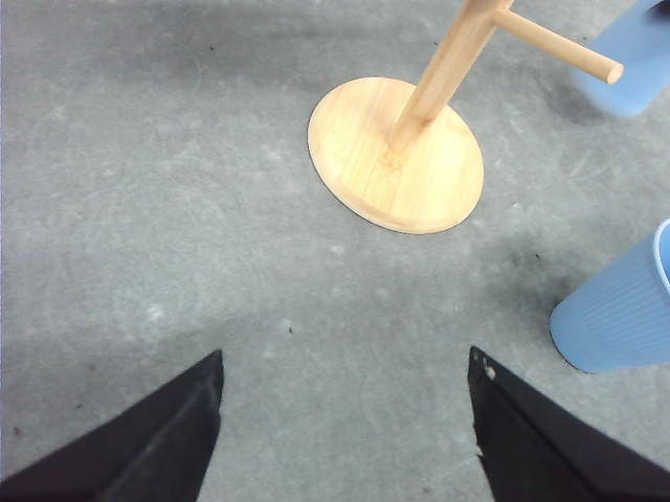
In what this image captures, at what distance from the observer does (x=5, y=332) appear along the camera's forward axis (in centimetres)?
25.3

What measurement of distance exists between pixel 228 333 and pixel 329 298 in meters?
0.07

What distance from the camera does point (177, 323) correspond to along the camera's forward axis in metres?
0.28

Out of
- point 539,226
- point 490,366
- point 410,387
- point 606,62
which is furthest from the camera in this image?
point 539,226

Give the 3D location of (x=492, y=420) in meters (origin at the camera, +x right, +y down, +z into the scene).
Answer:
(0.033, 0.039, 0.108)

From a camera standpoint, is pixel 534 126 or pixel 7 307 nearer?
pixel 7 307

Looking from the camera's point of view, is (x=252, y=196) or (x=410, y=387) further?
(x=252, y=196)

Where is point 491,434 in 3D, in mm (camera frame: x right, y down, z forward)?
(33, 42, 110)

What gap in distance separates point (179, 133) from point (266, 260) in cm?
11.6

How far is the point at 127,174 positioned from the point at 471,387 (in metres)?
0.28

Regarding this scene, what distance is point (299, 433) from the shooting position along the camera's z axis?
0.27 m

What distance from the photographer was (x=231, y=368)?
10.99 inches

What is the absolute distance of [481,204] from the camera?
0.40 m

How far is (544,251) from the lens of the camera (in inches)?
15.77

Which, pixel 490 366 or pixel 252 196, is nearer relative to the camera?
pixel 490 366

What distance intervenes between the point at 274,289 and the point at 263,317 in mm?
21

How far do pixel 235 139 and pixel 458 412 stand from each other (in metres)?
0.25

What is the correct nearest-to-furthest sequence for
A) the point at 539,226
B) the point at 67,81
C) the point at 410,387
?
the point at 410,387 → the point at 67,81 → the point at 539,226

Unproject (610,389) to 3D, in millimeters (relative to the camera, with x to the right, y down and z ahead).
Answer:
(194, 103, 355)

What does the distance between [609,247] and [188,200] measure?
0.36m

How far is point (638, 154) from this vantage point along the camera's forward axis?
1.663 ft

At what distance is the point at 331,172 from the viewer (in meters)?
0.36

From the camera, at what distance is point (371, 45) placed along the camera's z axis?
45.7cm
